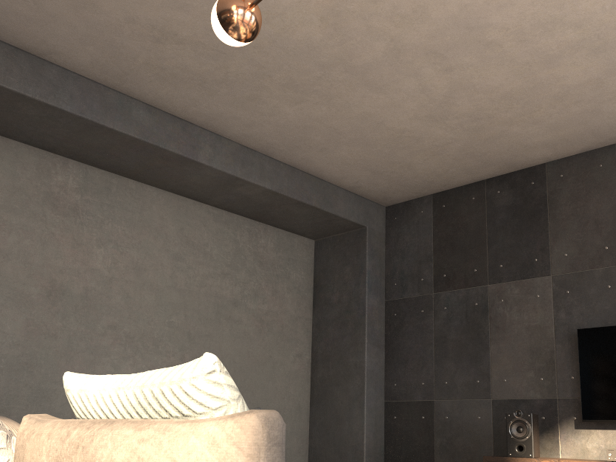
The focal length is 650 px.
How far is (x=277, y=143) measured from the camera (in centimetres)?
558

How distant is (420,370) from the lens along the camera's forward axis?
241 inches

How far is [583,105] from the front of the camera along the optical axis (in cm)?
483

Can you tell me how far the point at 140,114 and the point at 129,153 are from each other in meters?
0.36

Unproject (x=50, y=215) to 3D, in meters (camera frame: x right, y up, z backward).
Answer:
(-1.98, 0.11, -5.04)

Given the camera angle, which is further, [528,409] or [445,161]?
[445,161]

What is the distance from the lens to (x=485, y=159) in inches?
227

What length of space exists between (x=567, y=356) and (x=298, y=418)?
2.68 m

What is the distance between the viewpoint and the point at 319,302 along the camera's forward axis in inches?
271

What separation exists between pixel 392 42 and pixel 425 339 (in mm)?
3039

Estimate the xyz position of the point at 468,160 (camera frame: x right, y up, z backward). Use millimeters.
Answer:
(1405, 609, -5789)

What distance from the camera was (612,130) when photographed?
5.19 m

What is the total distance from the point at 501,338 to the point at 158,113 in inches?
134

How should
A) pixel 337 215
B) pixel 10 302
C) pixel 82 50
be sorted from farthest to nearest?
pixel 337 215, pixel 10 302, pixel 82 50

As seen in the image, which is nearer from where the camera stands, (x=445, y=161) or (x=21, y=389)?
(x=21, y=389)

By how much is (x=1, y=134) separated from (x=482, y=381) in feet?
14.4

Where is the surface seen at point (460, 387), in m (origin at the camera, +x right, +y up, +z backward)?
(1.38, -1.41, -5.78)

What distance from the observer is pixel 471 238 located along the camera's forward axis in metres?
6.12

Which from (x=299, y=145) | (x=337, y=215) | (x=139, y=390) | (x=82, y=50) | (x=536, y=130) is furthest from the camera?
(x=337, y=215)

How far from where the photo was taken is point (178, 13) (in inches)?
156

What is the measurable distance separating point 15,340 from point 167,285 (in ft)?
4.57

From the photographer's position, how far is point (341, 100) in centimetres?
486

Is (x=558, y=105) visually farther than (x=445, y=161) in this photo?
No
